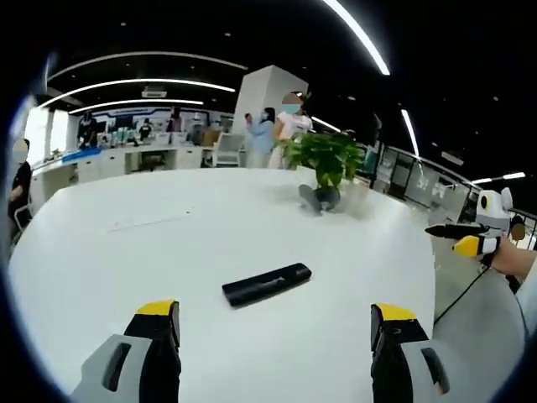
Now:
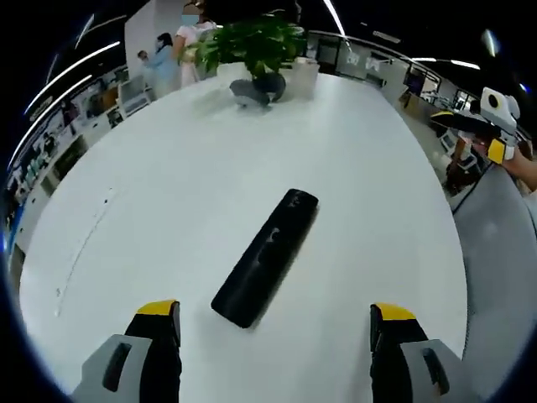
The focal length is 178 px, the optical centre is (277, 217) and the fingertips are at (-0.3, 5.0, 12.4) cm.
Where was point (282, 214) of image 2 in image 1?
[288, 273]
